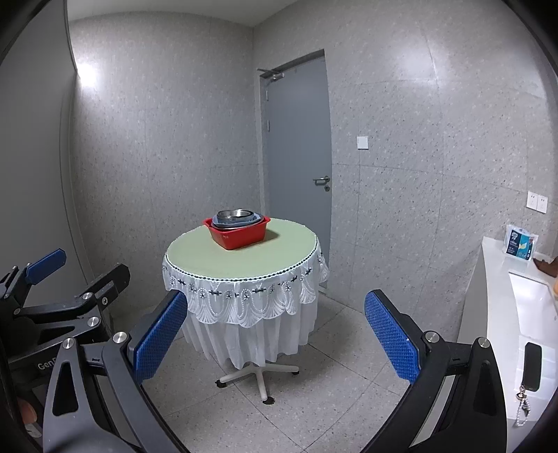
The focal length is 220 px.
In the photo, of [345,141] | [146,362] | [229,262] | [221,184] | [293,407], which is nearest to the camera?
[146,362]

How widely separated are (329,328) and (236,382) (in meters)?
0.736

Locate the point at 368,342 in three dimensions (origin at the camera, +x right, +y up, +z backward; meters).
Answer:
(0.605, -0.754, -1.203)

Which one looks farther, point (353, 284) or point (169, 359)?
point (353, 284)

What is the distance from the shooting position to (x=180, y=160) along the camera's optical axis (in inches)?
60.55

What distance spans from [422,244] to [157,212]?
184.2 cm

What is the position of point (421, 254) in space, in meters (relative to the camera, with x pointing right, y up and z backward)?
(0.818, -0.142, -1.020)

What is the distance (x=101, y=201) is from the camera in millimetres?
1207

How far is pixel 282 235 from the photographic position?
2.709 feet

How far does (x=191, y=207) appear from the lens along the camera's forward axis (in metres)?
1.697

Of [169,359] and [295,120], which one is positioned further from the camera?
[295,120]

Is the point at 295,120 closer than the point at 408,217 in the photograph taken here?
No

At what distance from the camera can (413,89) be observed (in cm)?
78.8

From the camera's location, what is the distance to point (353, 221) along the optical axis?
1375 millimetres

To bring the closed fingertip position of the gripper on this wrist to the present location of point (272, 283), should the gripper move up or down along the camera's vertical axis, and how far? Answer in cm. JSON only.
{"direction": "down", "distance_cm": 10.7}

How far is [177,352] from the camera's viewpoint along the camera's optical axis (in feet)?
3.862

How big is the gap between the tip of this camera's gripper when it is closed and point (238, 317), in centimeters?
46.3

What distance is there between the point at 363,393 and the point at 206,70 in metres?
2.534

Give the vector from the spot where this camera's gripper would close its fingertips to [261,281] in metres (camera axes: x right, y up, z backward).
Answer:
(-0.040, -0.097, -0.416)

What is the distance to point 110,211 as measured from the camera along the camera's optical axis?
4.164 feet

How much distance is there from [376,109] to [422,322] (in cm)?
133.5

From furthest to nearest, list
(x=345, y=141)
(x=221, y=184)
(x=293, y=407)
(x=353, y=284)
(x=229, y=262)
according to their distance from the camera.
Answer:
1. (x=221, y=184)
2. (x=353, y=284)
3. (x=345, y=141)
4. (x=293, y=407)
5. (x=229, y=262)

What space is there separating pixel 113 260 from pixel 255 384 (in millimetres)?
1387

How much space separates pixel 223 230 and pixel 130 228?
46.96 inches

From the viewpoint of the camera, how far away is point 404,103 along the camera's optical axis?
0.863 metres

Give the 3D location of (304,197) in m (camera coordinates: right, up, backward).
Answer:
(0.219, 0.255, -1.709)

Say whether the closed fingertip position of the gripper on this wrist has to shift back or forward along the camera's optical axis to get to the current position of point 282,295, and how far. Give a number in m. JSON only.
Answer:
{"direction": "forward", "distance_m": 0.447}
